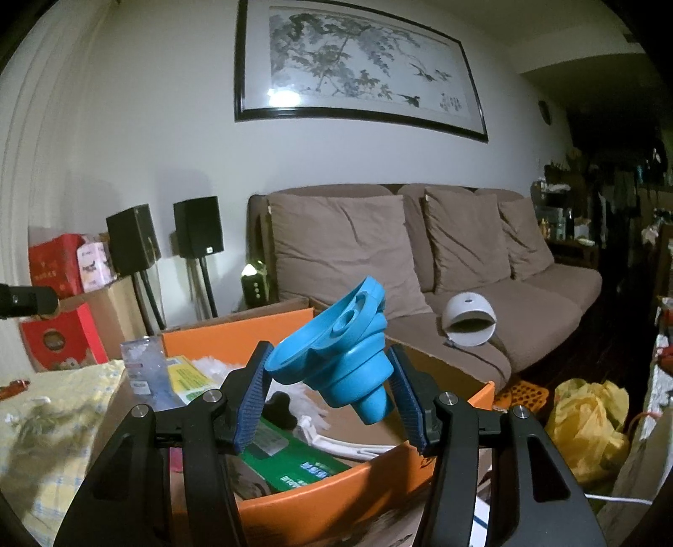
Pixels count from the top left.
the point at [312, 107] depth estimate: 1.07m
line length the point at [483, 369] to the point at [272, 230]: 0.81m
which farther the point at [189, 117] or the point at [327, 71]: the point at [327, 71]
